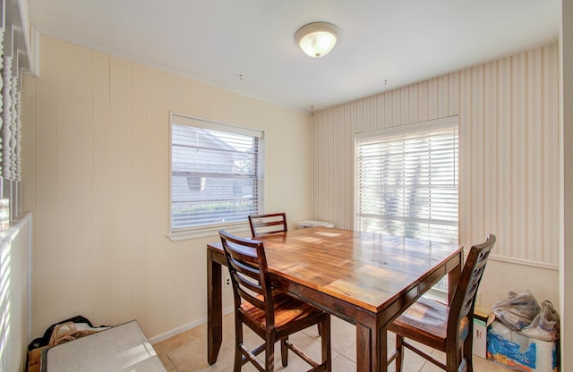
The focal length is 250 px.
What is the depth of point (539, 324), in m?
1.77
